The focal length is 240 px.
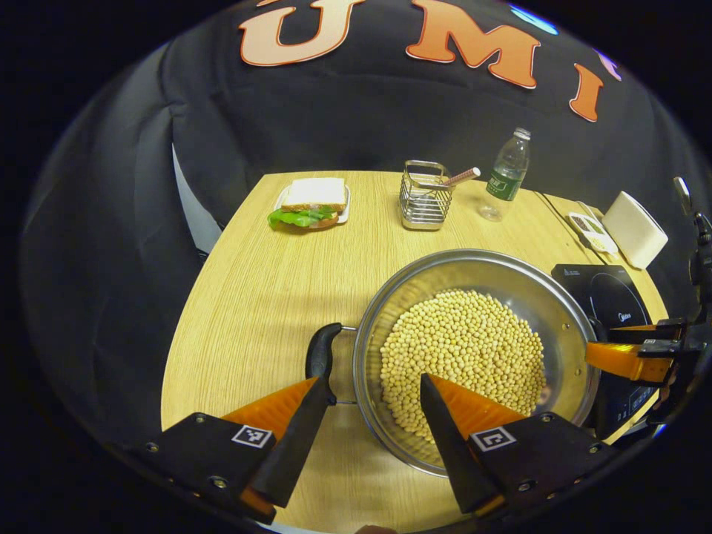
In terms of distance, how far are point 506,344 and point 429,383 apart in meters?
0.175

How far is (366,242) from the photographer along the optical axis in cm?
37.7

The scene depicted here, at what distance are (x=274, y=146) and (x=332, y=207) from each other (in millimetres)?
417

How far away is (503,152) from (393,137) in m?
0.319

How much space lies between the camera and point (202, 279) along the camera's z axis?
1.045ft

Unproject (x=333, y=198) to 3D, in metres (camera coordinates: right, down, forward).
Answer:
(-0.040, -0.133, 0.385)

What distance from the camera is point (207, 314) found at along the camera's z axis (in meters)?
0.277

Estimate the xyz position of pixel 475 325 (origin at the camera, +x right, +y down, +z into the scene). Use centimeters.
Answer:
(14.5, 8.2, 25.2)

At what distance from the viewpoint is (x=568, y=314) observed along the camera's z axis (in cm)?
19.2

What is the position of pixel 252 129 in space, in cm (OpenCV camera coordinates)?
(-31.3, -45.7, 53.1)

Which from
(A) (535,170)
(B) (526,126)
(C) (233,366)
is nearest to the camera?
(C) (233,366)

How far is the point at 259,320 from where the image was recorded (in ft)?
0.906

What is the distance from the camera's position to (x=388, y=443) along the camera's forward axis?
0.120 m

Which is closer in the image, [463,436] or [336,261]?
[463,436]

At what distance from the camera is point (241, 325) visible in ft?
0.883

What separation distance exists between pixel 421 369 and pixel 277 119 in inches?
28.19

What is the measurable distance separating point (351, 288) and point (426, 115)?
542 mm

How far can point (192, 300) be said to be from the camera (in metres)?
0.292

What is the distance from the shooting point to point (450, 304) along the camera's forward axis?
0.896 ft

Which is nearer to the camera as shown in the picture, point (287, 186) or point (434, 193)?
point (434, 193)

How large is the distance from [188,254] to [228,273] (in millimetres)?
451

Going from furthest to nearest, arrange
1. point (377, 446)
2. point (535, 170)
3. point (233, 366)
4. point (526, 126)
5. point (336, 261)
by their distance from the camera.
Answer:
point (535, 170) → point (526, 126) → point (336, 261) → point (233, 366) → point (377, 446)
